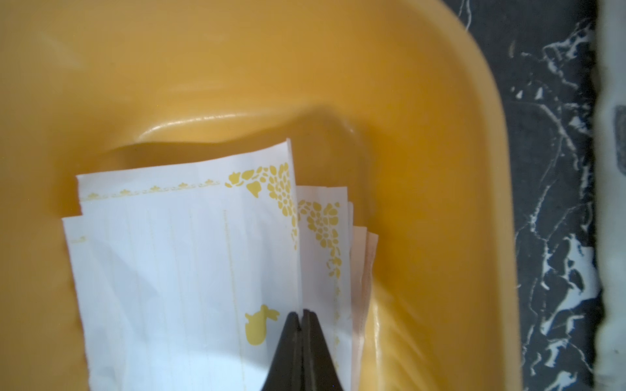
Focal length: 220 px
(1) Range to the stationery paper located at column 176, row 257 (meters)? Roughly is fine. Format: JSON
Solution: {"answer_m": 0.10}
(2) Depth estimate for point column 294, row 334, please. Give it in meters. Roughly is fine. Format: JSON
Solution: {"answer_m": 0.07}
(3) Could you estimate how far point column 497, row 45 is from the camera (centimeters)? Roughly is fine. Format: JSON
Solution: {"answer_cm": 13}
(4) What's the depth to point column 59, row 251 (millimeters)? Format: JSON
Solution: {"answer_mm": 88}
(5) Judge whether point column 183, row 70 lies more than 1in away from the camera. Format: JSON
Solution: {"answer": true}
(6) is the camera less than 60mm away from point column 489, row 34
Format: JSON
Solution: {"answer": false}
